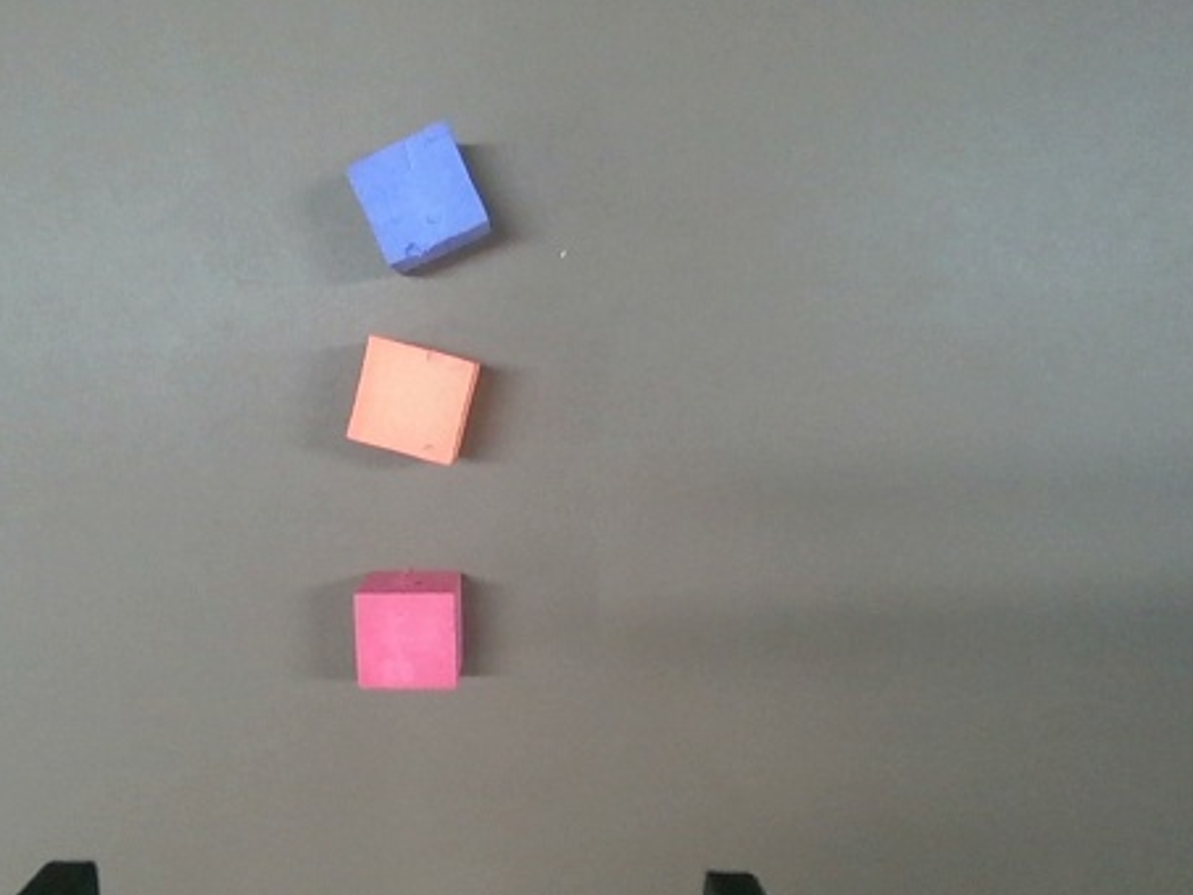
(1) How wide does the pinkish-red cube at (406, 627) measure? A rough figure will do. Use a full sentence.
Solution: The real-world width of the pinkish-red cube at (406, 627) is close to 7 cm.
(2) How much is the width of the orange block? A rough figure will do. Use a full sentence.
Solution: The real-world width of the orange block is close to 6 cm.
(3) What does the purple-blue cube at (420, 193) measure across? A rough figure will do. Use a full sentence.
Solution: Measured across, the purple-blue cube at (420, 193) comes to 6 cm.
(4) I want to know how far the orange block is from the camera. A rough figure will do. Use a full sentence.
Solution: From where the picture was taken, the orange block is about 58 cm away.
